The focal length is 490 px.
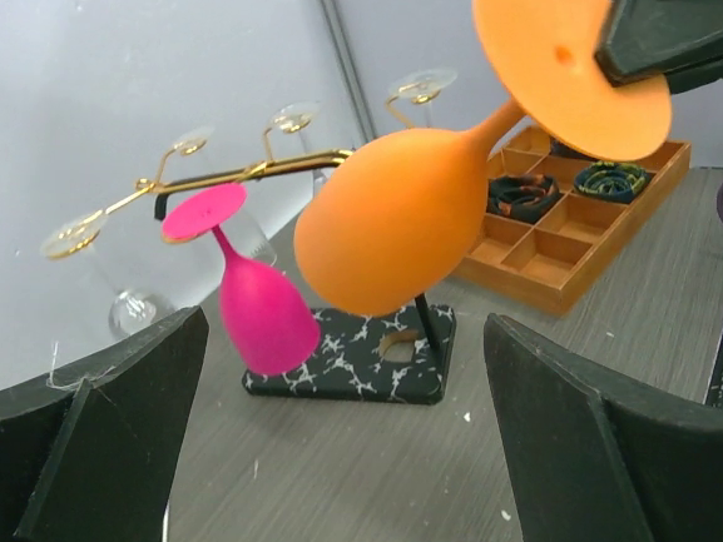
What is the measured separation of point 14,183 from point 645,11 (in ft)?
2.342

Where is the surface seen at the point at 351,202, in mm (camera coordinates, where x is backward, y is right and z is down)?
(-221, -5, -31)

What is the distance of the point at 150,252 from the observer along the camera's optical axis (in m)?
0.780

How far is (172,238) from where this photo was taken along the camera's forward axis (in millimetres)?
381

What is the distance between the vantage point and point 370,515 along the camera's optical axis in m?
0.469

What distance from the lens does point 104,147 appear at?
69.7cm

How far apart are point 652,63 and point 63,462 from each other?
18.0 centimetres

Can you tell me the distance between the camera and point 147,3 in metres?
0.704

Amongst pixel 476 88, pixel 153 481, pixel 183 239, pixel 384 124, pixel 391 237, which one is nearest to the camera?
pixel 153 481

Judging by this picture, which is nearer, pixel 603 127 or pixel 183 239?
pixel 603 127

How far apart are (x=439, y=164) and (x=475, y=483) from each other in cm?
36.9

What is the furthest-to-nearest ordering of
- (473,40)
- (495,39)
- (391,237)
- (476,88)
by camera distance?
(476,88) > (473,40) > (391,237) > (495,39)

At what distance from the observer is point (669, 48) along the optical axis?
5.94 inches

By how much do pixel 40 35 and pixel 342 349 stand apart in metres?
0.559

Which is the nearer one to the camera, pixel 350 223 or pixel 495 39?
pixel 495 39

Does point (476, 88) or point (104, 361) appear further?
point (476, 88)

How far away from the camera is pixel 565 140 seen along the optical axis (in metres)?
0.128

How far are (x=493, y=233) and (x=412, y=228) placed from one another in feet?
1.740

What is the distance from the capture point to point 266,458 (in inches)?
21.78

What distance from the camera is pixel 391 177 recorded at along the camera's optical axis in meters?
0.207

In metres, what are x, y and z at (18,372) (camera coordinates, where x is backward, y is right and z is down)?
(-0.659, -0.472, 0.139)

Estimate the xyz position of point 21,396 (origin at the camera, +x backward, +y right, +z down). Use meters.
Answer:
(-0.079, -0.056, 0.021)

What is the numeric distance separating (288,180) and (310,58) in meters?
0.247
